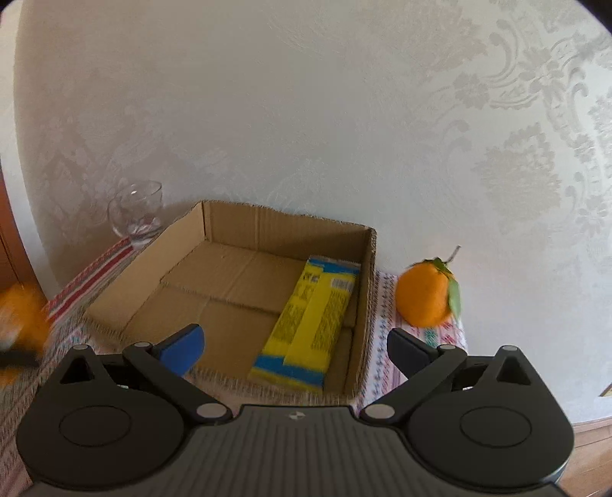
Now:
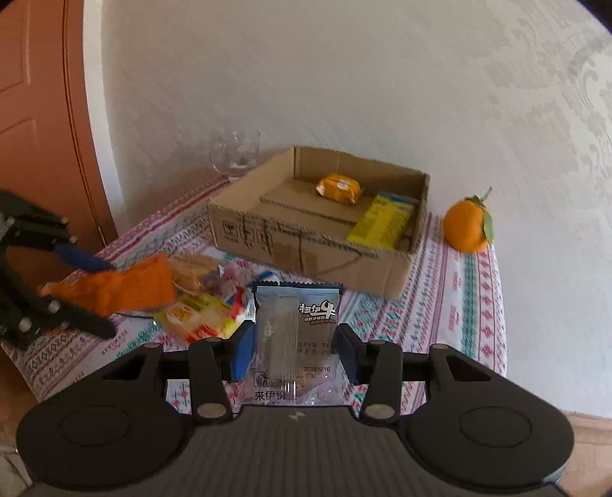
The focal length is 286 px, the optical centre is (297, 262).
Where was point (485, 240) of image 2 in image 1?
[451, 313]
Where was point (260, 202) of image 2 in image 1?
[160, 287]
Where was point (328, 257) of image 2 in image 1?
[236, 397]
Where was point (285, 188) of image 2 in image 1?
[195, 258]
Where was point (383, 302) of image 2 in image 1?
hidden
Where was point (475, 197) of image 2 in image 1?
[437, 259]
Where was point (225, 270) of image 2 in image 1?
hidden
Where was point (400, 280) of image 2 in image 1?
hidden
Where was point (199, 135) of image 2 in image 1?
[103, 186]
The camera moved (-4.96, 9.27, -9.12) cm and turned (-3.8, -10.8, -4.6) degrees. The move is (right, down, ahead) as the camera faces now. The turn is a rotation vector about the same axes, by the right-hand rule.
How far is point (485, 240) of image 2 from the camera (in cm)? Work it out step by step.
In image 1: (451, 313)
Lens distortion: too large to triangulate
Depth by eye ≈ 35.9 cm
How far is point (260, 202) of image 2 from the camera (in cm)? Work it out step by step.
In image 1: (160, 287)
Lens distortion: too large to triangulate
Depth by eye ≈ 45.2 cm
